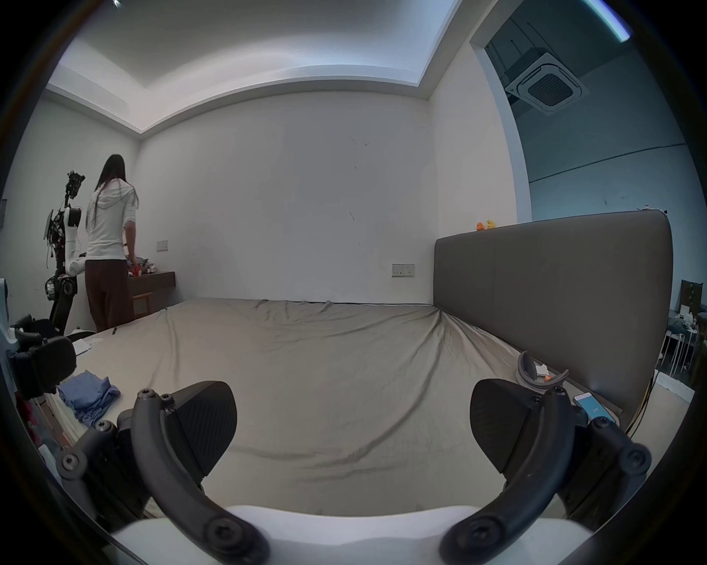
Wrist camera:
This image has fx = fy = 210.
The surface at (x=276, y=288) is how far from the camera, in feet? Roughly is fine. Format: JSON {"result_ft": 5}
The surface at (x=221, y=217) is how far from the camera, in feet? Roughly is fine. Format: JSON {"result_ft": 5}
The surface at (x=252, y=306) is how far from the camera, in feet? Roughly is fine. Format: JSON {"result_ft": 4}
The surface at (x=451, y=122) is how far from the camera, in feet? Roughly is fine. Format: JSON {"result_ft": 4}
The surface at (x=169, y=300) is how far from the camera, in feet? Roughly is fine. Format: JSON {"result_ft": 5}
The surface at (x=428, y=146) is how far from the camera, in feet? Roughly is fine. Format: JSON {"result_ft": 5}
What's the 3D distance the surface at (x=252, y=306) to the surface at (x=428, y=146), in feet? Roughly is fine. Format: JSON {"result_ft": 6}
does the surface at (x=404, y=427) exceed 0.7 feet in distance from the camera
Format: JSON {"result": true}
